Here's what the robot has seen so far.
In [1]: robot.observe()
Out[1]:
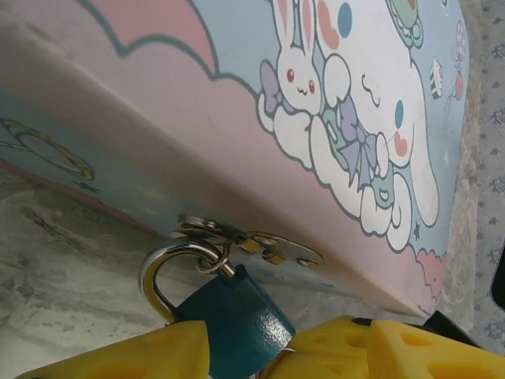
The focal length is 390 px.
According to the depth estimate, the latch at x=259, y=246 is 9 centimeters from the camera.
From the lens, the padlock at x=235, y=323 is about 9 centimeters away.
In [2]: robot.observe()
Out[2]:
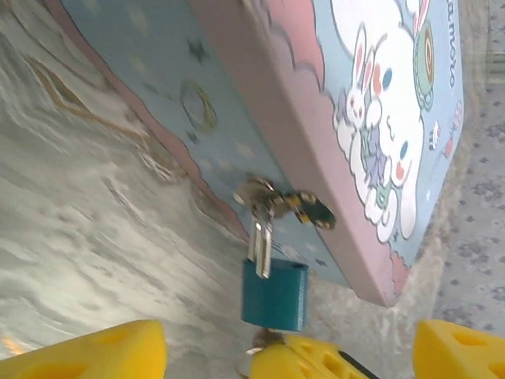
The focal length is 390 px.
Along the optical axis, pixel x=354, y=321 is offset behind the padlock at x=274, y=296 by 22 centimeters.
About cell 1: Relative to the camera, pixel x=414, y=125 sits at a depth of 12 centimeters.
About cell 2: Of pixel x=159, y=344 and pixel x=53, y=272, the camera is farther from pixel x=53, y=272.
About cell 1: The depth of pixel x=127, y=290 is 13 centimeters.
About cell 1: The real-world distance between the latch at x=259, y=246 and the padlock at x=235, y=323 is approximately 2 centimeters.
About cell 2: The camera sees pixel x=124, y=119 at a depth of 14 centimeters.
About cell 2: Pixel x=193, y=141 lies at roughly 14 centimeters from the camera.
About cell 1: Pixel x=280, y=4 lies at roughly 7 centimeters from the camera.
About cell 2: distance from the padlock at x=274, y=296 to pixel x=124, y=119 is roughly 8 centimeters
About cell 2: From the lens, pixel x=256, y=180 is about 14 centimeters away.
